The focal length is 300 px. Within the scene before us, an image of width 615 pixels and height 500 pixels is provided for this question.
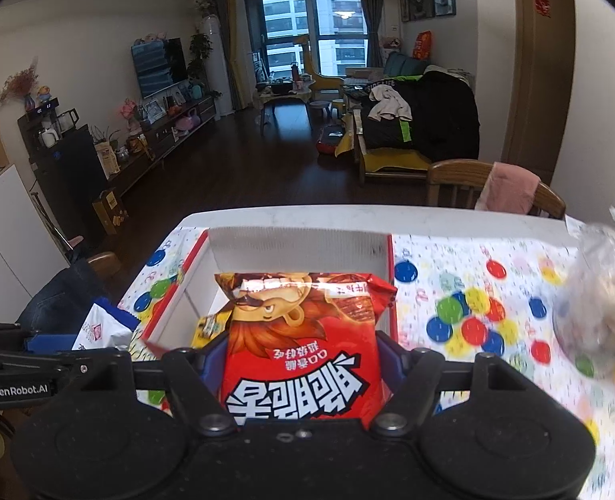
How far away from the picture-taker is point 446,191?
81.8 cm

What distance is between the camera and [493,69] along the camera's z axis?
4.719ft

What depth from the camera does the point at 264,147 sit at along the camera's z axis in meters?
2.96

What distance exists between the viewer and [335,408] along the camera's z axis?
10.9 cm

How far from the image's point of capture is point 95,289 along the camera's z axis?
0.56 m

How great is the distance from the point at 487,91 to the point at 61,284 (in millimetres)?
2371

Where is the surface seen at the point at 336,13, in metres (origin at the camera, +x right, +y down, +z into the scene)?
(0.454, -3.687, 3.537)

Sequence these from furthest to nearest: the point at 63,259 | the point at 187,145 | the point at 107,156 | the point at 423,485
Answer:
the point at 187,145
the point at 107,156
the point at 63,259
the point at 423,485

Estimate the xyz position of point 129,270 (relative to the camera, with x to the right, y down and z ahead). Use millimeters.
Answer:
(-1144, 118, 1678)

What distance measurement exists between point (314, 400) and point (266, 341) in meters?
0.03

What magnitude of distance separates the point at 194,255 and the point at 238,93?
4675mm

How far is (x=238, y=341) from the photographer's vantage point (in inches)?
4.80

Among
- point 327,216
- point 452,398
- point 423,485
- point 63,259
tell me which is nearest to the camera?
point 423,485

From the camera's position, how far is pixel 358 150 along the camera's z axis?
1968 mm

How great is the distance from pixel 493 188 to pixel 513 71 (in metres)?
1.52

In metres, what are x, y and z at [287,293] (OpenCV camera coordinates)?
(-0.009, 0.019, 0.132)

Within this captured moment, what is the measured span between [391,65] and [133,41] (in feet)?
10.49

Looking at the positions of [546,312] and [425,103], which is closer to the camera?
[546,312]

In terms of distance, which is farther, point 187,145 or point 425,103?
point 187,145

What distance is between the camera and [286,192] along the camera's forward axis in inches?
85.78

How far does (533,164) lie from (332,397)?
2.64m

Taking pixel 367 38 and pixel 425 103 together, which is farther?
pixel 367 38

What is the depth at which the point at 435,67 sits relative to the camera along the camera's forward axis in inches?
75.42
